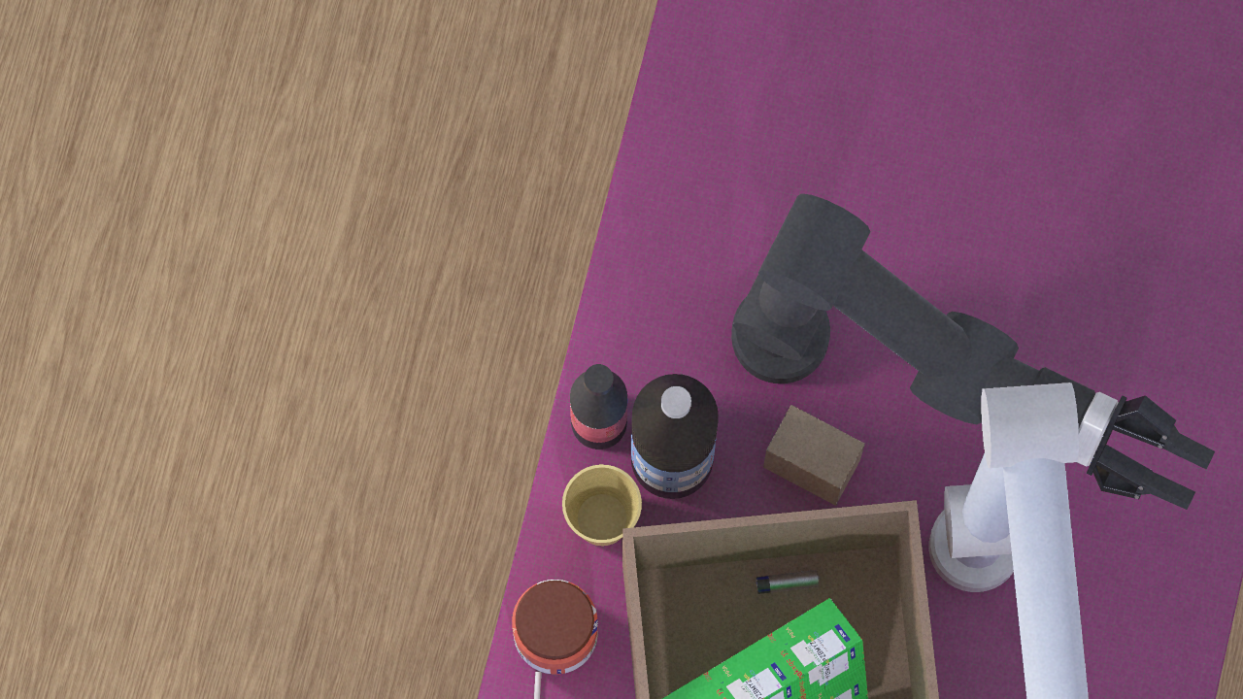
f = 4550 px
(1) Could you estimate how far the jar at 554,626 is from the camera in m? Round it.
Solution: 4.7
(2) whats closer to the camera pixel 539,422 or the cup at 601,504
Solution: cup at 601,504
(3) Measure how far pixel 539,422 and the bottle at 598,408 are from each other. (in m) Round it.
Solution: 1.0
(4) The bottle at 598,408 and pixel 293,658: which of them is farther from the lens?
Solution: pixel 293,658
